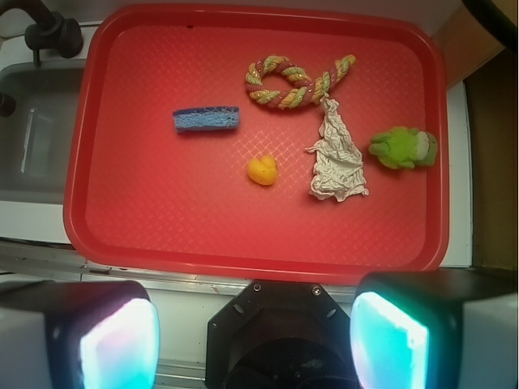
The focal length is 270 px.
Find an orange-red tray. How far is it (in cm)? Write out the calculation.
Pixel: (162, 227)
Opposite edges: (74, 129), (447, 157)
Apparent size = √((447 - 74)² + (157 - 129)²) = 374 px
Physical size ≈ 41.5 cm
Distance from the camera = focal length × physical size / apparent size = 270 × 41.5 / 374 = 30.0 cm
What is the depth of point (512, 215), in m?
0.25
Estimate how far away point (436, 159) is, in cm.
28.2
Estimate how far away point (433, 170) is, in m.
0.28
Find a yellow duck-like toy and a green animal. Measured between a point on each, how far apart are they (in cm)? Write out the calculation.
Yellow duck-like toy: pixel (263, 171), depth ≈ 27.9 cm
Green animal: pixel (403, 147), depth ≈ 26.6 cm
Gap across the image ≈ 14.5 cm
Depth gap = 27.9 - 26.6 = 1.3 cm
Distance = √(gap across the image² + depth gap²) = √(14.5² + 1.3²) = 14.6 cm
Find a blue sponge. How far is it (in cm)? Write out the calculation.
Pixel: (206, 119)
Opposite edges: (174, 120), (239, 117)
Apparent size = √((239 - 174)² + (120 - 117)²) = 65 px
Physical size ≈ 7.0 cm
Distance from the camera = focal length × physical size / apparent size = 270 × 7.0 / 65 = 29.1 cm
